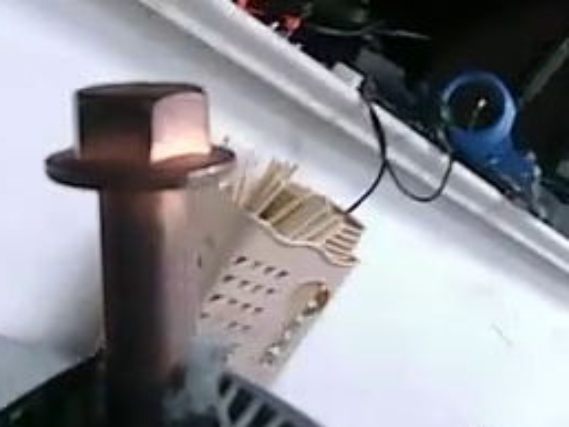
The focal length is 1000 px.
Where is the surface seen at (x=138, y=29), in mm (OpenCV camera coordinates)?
(-95, -119, 642)

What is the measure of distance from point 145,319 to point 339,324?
827 mm

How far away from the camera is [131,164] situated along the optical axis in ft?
0.370

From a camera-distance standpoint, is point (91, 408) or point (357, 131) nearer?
point (91, 408)

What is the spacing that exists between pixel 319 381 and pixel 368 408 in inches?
3.95

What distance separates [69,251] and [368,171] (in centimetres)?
30.0

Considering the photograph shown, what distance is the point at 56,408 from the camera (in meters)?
0.115

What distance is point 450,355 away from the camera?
1.088 meters

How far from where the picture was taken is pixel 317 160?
2.712 feet

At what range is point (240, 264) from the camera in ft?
2.372

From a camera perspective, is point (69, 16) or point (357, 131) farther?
point (357, 131)

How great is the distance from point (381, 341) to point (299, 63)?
0.357 meters

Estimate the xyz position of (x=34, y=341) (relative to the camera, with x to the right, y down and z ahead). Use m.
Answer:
(-0.178, 0.092, 0.698)

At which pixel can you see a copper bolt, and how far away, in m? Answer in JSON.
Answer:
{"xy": [138, 341], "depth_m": 0.117}

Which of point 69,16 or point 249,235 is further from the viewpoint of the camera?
point 249,235

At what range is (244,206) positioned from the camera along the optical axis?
75.3 centimetres

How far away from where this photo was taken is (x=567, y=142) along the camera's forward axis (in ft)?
4.126

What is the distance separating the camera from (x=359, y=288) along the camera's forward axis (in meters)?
0.932
